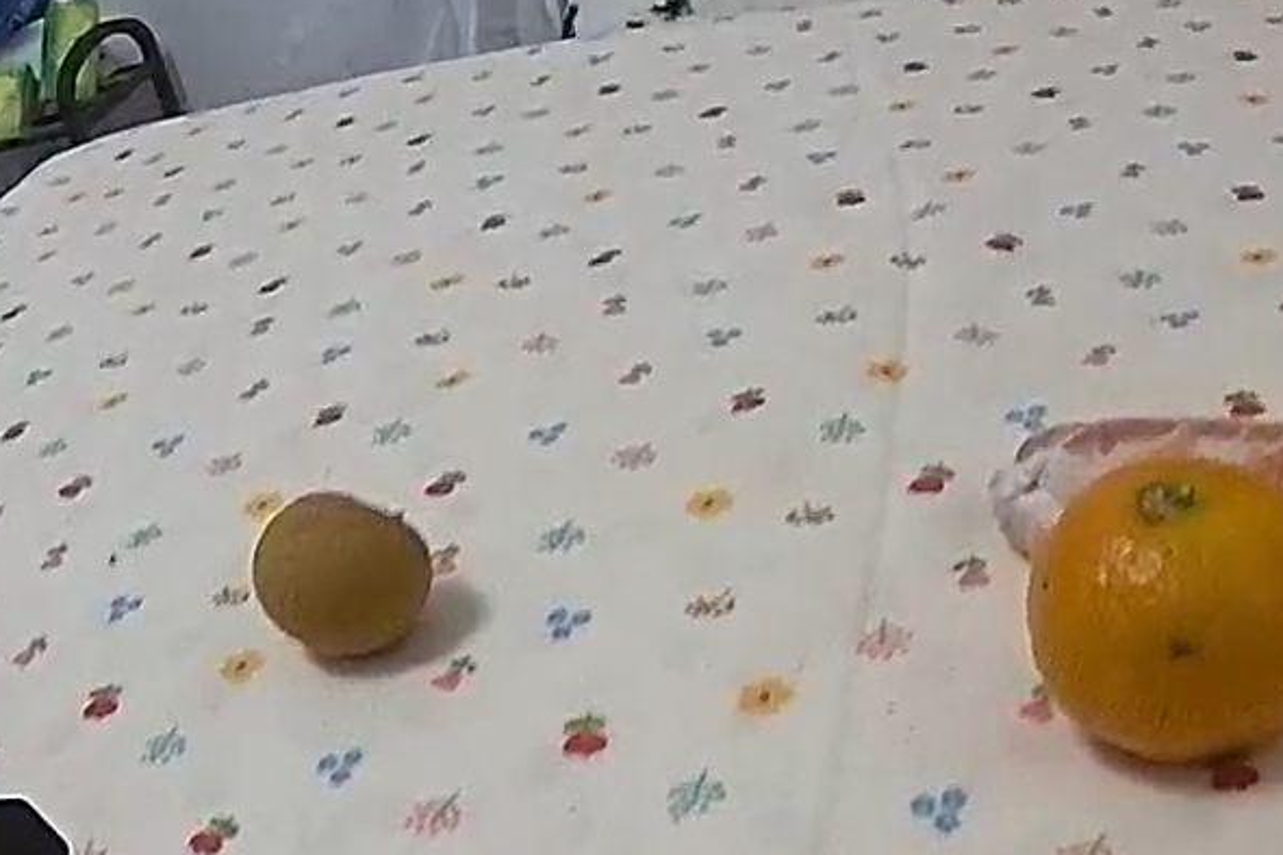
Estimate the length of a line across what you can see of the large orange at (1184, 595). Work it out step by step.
Actual size ≈ 3.7 cm
Edge pixels: (1184, 461), (1184, 760)
Size in pixels = 760 - 461 = 299 px
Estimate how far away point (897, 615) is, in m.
0.236
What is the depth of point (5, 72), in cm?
168.3
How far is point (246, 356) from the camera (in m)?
0.356
